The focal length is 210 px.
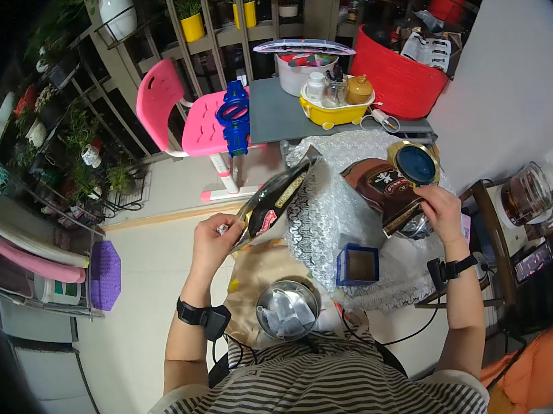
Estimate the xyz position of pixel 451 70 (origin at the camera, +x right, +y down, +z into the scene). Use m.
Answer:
(0.531, -0.439, 0.388)

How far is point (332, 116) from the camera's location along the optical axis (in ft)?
2.044

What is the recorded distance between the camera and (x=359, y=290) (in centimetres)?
45.3

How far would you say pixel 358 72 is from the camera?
2.080ft

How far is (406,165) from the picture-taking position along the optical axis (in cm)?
54.4

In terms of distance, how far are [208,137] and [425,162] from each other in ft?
2.607

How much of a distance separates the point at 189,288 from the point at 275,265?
0.284 metres

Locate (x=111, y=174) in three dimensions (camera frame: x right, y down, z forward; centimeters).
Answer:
(-101.9, -19.6, 100.2)

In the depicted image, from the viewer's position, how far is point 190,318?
0.303 m

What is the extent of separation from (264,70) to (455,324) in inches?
83.96

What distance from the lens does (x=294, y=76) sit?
66.2 centimetres

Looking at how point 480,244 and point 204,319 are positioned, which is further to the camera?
point 480,244

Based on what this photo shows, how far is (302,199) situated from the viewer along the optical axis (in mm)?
567

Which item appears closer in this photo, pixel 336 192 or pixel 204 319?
pixel 204 319

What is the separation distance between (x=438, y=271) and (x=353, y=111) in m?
0.540

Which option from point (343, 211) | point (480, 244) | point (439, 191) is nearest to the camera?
point (439, 191)

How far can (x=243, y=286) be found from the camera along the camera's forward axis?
533mm

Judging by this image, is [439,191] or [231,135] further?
[231,135]

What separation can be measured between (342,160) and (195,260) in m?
0.495

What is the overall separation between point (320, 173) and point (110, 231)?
148.5cm

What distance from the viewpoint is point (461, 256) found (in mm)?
282

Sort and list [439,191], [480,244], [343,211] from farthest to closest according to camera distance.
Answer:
[480,244]
[343,211]
[439,191]

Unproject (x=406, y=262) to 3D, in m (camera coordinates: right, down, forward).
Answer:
(0.316, 0.137, 0.439)
